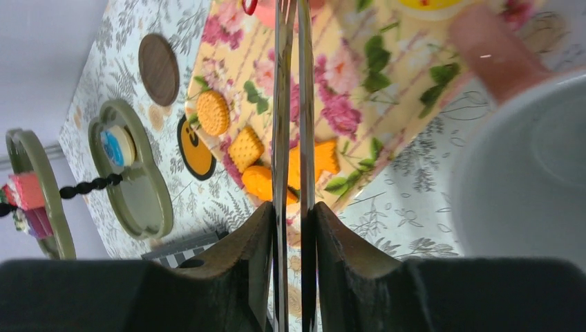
[request] Q: distance between the point at x=93, y=158 and the point at x=336, y=261?
A) 27.5 inches
B) 48.9 inches
C) 15.4 inches
D) 87.2 inches
[reply] A) 27.5 inches
[request] Q: distance between the point at x=140, y=244 and the point at x=280, y=156?
A) 11.8 inches
B) 24.5 inches
[reply] B) 24.5 inches
[request] Q: distance between the point at x=55, y=164 and the point at x=54, y=68?
A) 9.4 inches
B) 18.2 inches
[reply] B) 18.2 inches
[request] Which is closer to the camera if you compare the point at x=280, y=156 and the point at x=486, y=166?
A) the point at x=486, y=166
B) the point at x=280, y=156
[reply] B) the point at x=280, y=156
